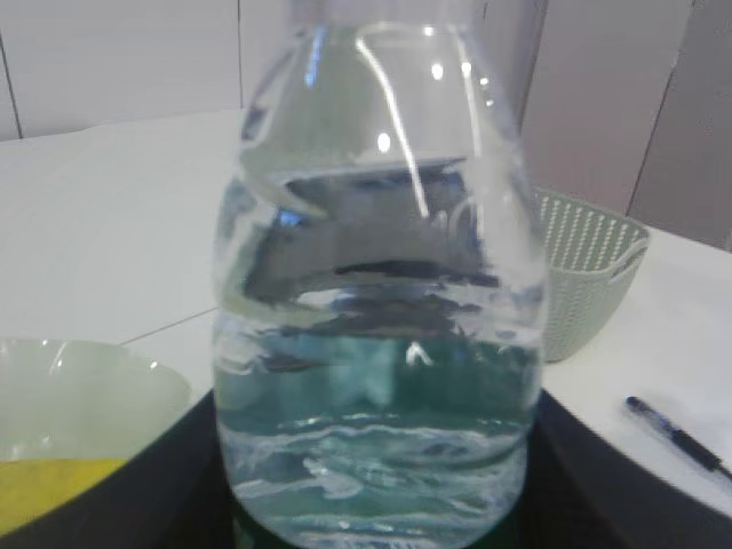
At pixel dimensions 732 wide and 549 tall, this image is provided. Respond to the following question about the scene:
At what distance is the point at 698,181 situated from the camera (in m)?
1.46

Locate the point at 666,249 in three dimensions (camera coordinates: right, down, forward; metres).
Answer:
(0.357, -0.007, 0.676)

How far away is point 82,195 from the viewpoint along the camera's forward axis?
697 millimetres

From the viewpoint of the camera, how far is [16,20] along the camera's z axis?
806 millimetres

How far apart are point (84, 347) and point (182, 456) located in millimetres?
307

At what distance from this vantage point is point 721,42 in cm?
134.2

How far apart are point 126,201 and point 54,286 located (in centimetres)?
20.4

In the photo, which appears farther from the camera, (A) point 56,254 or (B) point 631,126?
(B) point 631,126

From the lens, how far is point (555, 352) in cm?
43.9

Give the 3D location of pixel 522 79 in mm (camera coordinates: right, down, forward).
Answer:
(469, -531, 1704)

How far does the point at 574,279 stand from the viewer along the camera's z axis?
39.7 cm

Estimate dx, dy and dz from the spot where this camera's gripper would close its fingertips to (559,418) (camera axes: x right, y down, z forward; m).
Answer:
(0.030, -0.005, -0.027)

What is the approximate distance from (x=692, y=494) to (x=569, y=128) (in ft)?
4.94

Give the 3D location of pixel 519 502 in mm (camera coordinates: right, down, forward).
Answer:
(27, 43, 98)

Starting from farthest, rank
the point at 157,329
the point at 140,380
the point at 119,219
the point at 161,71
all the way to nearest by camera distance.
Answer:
1. the point at 161,71
2. the point at 119,219
3. the point at 157,329
4. the point at 140,380

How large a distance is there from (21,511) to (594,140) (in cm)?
167.1

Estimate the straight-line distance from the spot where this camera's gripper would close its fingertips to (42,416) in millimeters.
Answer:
302

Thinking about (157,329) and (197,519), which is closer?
(197,519)

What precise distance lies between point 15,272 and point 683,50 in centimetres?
151.7

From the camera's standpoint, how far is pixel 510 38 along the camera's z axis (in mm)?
1578

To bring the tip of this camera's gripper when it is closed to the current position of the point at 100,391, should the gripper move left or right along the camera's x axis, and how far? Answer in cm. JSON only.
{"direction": "left", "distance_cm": 16.3}

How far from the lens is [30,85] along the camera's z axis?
0.85m

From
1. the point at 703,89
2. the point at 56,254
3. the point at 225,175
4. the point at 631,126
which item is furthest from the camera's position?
the point at 631,126

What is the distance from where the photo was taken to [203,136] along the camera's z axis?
946 mm

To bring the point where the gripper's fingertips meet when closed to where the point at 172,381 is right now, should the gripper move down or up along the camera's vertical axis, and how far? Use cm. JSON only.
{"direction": "down", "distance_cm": 4.2}

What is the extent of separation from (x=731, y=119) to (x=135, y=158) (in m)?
1.34

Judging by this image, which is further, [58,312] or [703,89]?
[703,89]
